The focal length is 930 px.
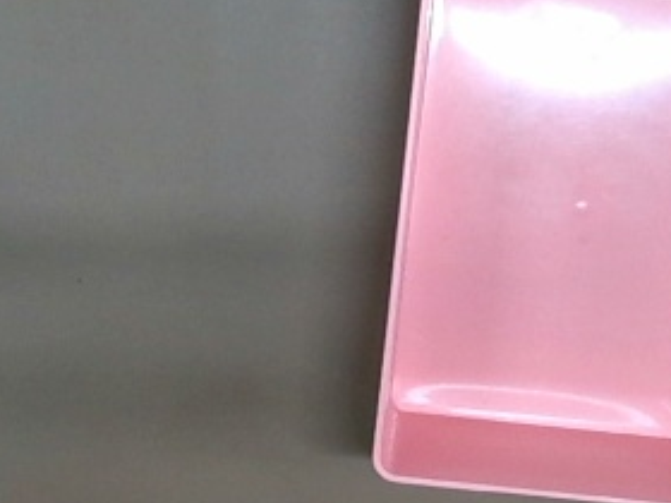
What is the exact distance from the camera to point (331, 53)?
600mm

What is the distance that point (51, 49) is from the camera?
0.608 m

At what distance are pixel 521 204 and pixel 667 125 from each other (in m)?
0.104

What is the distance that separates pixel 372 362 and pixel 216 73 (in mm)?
219

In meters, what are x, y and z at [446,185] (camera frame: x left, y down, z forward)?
(-0.073, -0.043, 0.611)

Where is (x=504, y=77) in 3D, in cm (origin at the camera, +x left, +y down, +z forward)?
(-10.8, -11.0, 59.7)

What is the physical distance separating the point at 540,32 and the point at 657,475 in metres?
0.288

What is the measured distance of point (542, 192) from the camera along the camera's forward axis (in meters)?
0.608

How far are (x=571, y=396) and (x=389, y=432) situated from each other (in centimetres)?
13.6

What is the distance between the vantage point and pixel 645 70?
1.940ft

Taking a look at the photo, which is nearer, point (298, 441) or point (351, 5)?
point (351, 5)

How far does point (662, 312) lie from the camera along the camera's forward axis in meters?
0.617

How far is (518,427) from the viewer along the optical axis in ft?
2.057

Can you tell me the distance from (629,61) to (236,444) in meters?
0.366

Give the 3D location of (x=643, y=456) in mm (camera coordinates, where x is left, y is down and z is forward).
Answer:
(-202, 134, 602)

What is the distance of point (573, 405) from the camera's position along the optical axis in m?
0.631

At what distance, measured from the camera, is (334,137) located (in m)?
0.609

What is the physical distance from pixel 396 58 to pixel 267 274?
6.49 inches

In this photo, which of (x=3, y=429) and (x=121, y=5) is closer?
(x=121, y=5)

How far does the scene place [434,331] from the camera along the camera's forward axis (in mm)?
628

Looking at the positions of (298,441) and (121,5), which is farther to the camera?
(298,441)
